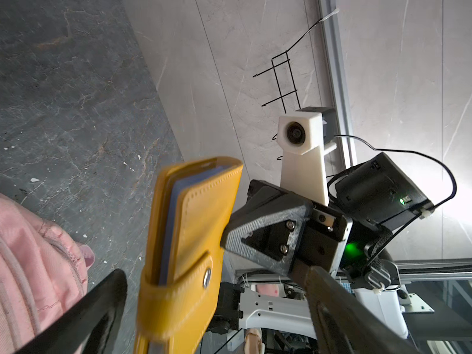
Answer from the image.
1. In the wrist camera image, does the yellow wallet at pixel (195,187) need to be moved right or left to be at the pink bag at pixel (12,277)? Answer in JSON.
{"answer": "left"}
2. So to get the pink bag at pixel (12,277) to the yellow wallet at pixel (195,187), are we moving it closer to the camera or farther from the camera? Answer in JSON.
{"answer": "closer"}
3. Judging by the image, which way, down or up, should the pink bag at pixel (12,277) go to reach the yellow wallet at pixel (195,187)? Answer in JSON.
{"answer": "up"}
